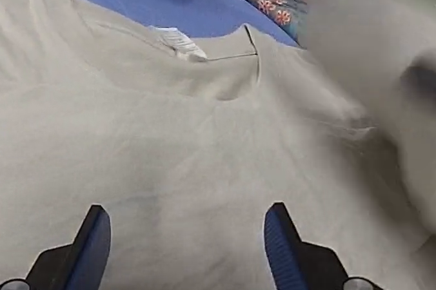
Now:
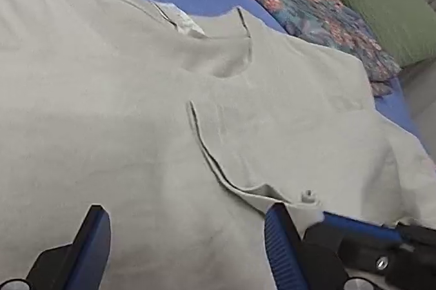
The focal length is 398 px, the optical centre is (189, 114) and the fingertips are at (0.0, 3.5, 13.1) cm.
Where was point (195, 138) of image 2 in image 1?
[196, 167]
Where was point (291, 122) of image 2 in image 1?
[302, 140]
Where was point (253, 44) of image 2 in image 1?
[261, 62]
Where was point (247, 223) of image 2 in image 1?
[254, 243]
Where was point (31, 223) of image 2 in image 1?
[27, 259]
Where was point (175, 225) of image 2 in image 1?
[178, 255]
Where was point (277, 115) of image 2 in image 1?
[286, 134]
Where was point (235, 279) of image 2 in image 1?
out of view
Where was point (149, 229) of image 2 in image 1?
[149, 262]
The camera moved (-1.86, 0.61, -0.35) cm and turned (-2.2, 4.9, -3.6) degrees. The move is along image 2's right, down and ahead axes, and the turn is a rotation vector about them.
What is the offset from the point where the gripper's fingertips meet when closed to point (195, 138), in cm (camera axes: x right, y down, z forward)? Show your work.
Same point in image 1: (196, 167)
Lens distortion: small
Corrected for the turn = (196, 167) rotated by (2.2, -4.9, 3.6) degrees = (159, 151)
Disparity in x = 159 - 195 = -36 px
Pixels from centre = 159 - 189 = -30 px
Depth = (focal length · move right - pixels from centre · move ahead) / disparity = (398 · (-1.86) - (-30) · (-0.35)) / (-36) = (-740.28 - 10.5) / (-36) = -750.78 / (-36) = 20.9 cm
Right of the camera = (x - centre x) · depth / focal length = (195 - 189) · 20.9 / 398 = 0.3 cm
Down from the camera = (y - centre y) · depth / focal length = (138 - 114) · 20.9 / 398 = 1.3 cm
From the fingertips = (right, down, depth) - fingertips = (0.3, 1.3, 20.9) - (0.0, 3.5, 13.1) = (0.3, -2.2, 7.8) cm
Would the fingertips close on that exact spot? no
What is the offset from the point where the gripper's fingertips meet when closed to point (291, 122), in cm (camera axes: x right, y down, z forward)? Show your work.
Same point in image 1: (302, 140)
Lens distortion: small
Corrected for the turn = (302, 140) rotated by (2.2, -4.9, 3.6) degrees = (265, 130)
Disparity in x = 265 - 291 = -26 px
Pixels from centre = 265 - 189 = 76 px
Depth = (focal length · move right - pixels from centre · move ahead) / disparity = (398 · (-1.86) - 76 · (-0.35)) / (-26) = (-740.28 - (-26.6)) / (-26) = -713.68 / (-26) = 27.4 cm
Right of the camera ≈ 7.2 cm
Down from the camera ≈ 0.6 cm
From the fingertips = (right, down, depth) - fingertips = (7.2, 0.6, 27.4) - (0.0, 3.5, 13.1) = (7.2, -2.9, 14.3) cm
Would the fingertips close on that exact spot? no
